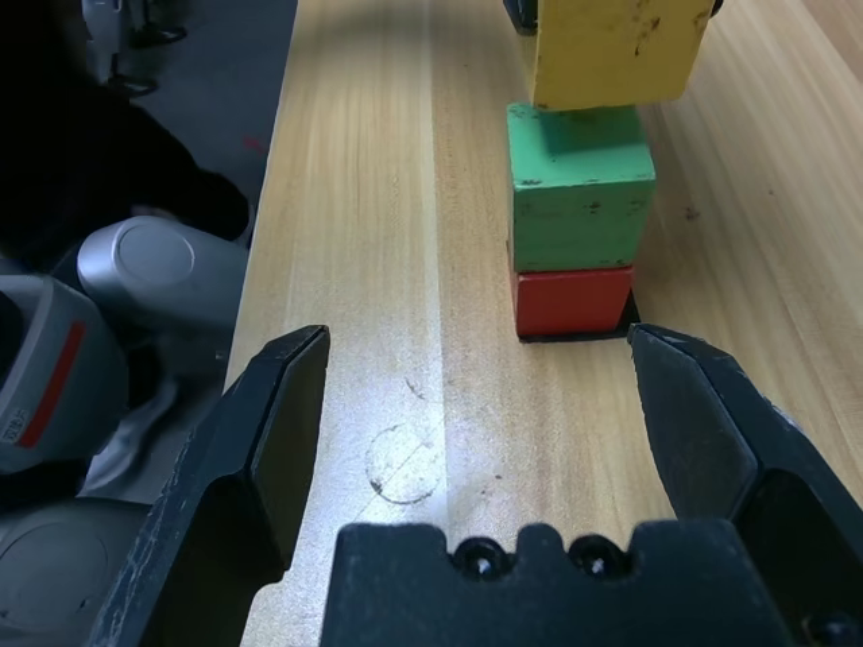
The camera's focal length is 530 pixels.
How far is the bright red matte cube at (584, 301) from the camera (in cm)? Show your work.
Physical size ≈ 4.0 cm
Opposite edges: (516, 306), (628, 299)
Size in the image = √((628 - 516)² + (306 - 299)²) = 112 px
Depth = focal length · physical size / size in the image = 530 · 4.0 / 112 = 18.9 cm
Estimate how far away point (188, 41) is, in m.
1.803
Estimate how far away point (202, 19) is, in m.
1.877
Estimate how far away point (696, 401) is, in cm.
9.2
